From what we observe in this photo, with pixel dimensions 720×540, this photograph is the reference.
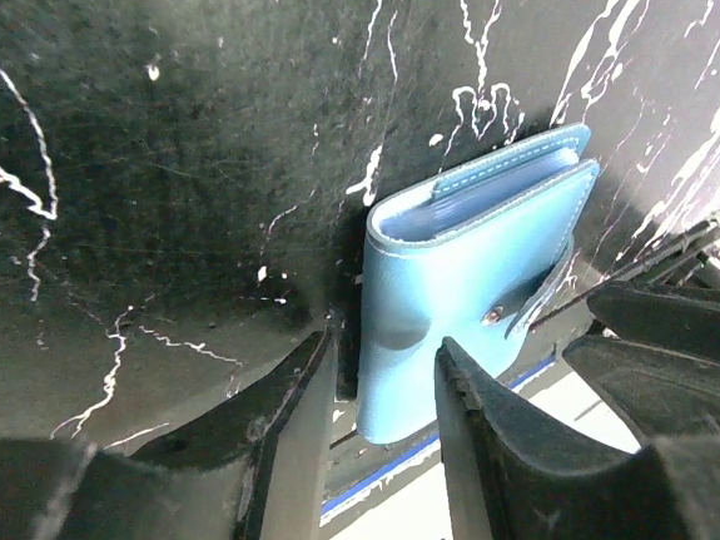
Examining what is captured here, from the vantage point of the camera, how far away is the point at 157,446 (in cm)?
7.4

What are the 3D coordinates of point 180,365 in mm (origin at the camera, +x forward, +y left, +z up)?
(125, 41, -22)

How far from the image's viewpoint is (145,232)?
9.5 centimetres

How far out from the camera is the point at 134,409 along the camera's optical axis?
0.412 ft

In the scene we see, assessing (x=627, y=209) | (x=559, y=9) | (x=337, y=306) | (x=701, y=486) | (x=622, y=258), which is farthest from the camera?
(x=622, y=258)

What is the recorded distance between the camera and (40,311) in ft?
0.305

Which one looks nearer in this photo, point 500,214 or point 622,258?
point 500,214

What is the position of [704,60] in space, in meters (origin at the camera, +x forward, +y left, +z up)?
(0.191, -0.126, 0.077)

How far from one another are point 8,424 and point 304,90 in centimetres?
8.4

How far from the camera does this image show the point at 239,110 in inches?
3.55

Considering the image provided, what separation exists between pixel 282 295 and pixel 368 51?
6.0cm

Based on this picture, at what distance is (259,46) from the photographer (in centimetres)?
8.5

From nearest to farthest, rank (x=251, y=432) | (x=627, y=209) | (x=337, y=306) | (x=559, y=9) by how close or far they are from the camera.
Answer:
(x=251, y=432), (x=559, y=9), (x=337, y=306), (x=627, y=209)

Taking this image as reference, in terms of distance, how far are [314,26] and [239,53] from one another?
0.013 m

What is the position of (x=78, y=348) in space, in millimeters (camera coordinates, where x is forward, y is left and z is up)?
(104, 53, -15)

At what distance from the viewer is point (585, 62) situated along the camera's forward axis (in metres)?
0.143

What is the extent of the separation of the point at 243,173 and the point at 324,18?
30mm

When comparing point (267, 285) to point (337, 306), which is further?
point (337, 306)

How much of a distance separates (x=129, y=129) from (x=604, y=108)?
14.4 centimetres

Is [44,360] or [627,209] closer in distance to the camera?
[44,360]

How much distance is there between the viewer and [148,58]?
0.249 ft

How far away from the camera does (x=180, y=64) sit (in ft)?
0.260

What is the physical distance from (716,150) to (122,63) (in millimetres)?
310
